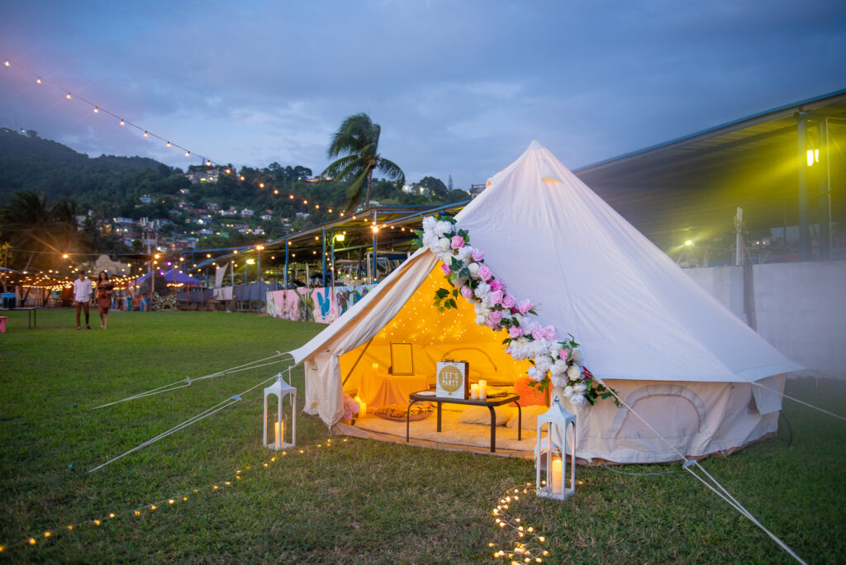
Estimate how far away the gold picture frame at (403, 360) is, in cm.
649.2
